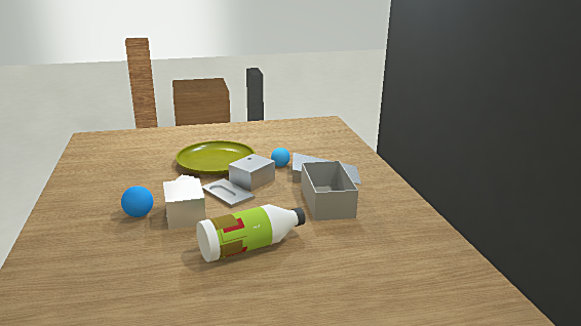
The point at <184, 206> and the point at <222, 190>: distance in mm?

150

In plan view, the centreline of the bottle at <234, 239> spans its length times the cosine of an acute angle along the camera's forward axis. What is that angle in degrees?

60

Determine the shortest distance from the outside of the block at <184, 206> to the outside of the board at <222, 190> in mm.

32

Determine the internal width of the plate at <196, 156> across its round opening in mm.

172

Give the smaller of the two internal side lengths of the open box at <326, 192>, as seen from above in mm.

73

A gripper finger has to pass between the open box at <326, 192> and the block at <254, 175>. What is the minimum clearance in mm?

66

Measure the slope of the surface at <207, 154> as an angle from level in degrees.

2

